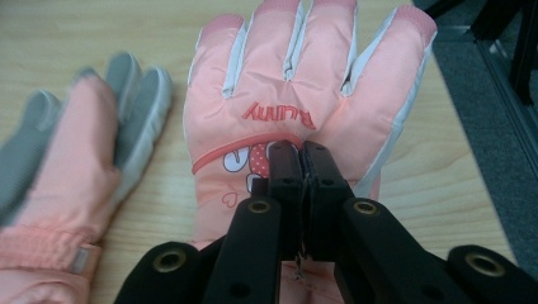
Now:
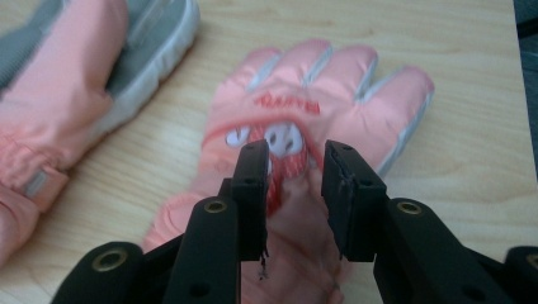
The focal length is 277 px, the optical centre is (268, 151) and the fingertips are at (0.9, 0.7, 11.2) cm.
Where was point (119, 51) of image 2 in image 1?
[117, 128]
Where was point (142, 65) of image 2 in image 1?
[137, 135]
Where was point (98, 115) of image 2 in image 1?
[114, 188]
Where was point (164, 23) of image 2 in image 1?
[144, 95]
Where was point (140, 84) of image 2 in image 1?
[139, 151]
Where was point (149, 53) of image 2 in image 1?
[139, 124]
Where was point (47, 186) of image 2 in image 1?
[89, 260]
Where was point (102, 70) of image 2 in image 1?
[108, 149]
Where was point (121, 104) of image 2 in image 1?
[128, 173]
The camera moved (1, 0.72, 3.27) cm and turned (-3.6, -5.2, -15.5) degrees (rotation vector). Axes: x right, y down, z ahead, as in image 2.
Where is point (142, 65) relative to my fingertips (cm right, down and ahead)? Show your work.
Match in image 1: (137, 135)
Lens distortion: small
Without the rotation = (137, 135) rotated by (3.6, 5.2, 15.5) degrees = (176, 88)
Disparity in x = 176 − 142 = 34 px
Pixels from centre = 176 − 268 = -92 px
Depth = (focal length × move right − pixels from centre × move ahead) / disparity = (277 × 1 − (-92) × 3.27) / 34 = (277 − (-300.84)) / 34 = 577.84 / 34 = 17.0 cm
Right of the camera = (x − centre x) × depth / focal length = (142 − 268) × 17.0 / 277 = -7.7 cm
Down from the camera = (y − centre y) × depth / focal length = (65 − 151) × 17.0 / 277 = -5.3 cm
Offset = (right, down, depth) − fingertips = (-7.7, -5.3, 17.0) − (0.9, 0.7, 11.2) = (-8.6, -6.0, 5.8) cm
Is that point where the fingertips would close? no
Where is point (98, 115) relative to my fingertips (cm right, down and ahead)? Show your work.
Match in image 1: (114, 188)
Lens distortion: small
Without the rotation = (114, 188) rotated by (3.6, 5.2, 15.5) degrees = (144, 132)
Disparity in x = 144 − 98 = 46 px
Pixels from centre = 144 − 268 = -124 px
Depth = (focal length × move right − pixels from centre × move ahead) / disparity = (277 × 1 − (-124) × 3.27) / 46 = (277 − (-405.48)) / 46 = 682.48 / 46 = 14.8 cm
Right of the camera = (x − centre x) × depth / focal length = (98 − 268) × 14.8 / 277 = -9.1 cm
Down from the camera = (y − centre y) × depth / focal length = (115 − 151) × 14.8 / 277 = -1.9 cm
Offset = (right, down, depth) − fingertips = (-9.1, -1.9, 14.8) − (0.9, 0.7, 11.2) = (-10.0, -2.6, 3.6) cm
Is that point where the fingertips would close? no
